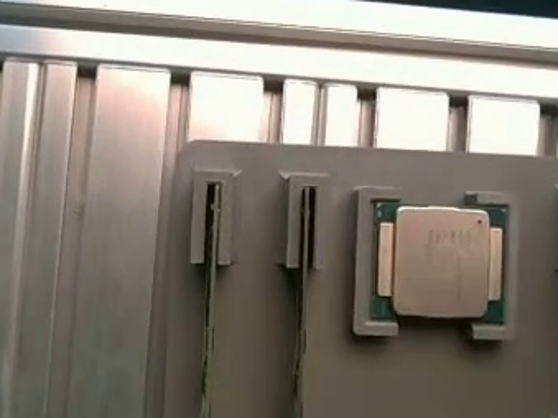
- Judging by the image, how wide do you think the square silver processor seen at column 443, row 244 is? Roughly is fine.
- The square silver processor seen at column 443, row 244: about 4 cm.
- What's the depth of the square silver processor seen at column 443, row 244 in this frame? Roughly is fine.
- 25 cm or so.
